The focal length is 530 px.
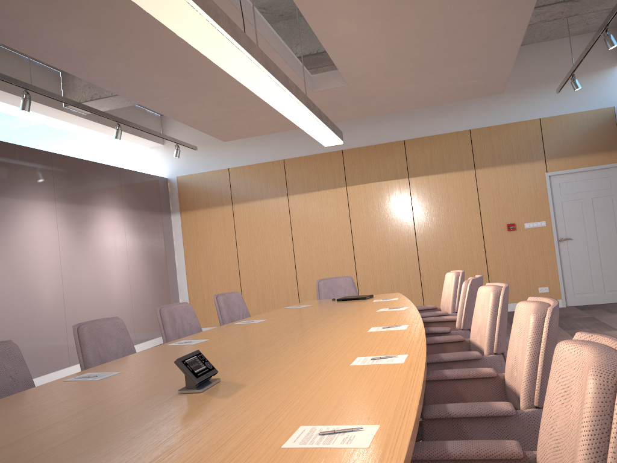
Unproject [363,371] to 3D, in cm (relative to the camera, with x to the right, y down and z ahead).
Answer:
(22, 57, 217)

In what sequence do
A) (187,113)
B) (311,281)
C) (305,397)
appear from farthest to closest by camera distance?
1. (311,281)
2. (187,113)
3. (305,397)

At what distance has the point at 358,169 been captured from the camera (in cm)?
934

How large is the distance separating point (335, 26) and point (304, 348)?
279cm

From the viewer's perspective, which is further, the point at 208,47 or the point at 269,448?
the point at 208,47

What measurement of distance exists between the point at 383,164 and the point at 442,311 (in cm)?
488

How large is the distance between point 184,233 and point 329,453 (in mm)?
9198

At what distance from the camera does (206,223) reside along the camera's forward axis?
10059mm

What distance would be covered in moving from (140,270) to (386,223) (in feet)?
14.0

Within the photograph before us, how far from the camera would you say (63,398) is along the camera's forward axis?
2.28 meters

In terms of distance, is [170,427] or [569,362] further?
[170,427]

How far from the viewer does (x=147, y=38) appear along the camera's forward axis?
13.9 ft

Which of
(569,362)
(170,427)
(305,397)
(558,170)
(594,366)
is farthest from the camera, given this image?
(558,170)

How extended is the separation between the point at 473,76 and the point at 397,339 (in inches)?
170

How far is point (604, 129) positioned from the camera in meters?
8.36

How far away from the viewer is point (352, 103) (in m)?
6.74

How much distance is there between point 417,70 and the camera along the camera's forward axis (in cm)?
576

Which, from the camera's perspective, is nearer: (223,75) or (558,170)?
(223,75)

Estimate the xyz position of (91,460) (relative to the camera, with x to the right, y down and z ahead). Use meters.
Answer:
(-0.59, 0.62, 1.45)

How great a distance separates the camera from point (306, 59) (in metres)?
6.86

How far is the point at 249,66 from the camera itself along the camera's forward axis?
3184 mm

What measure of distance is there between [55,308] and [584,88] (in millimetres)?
8475

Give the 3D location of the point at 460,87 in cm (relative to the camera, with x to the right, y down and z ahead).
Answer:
(186, -177, 654)
